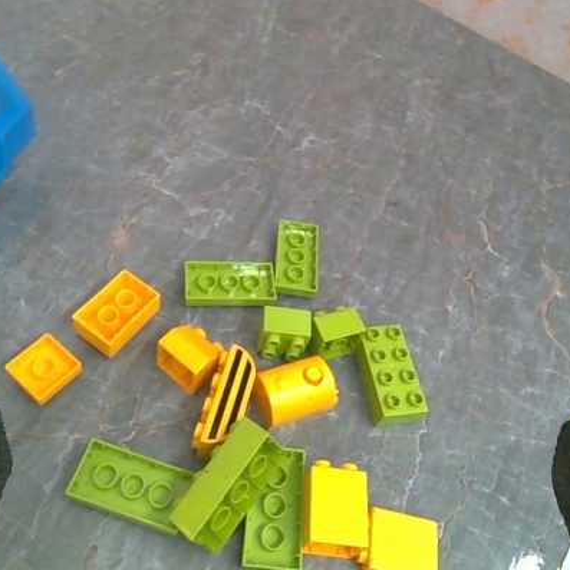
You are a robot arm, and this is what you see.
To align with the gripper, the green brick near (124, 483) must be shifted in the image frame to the right.
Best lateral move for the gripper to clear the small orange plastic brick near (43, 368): right.
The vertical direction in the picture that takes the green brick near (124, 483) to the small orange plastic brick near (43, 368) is up.
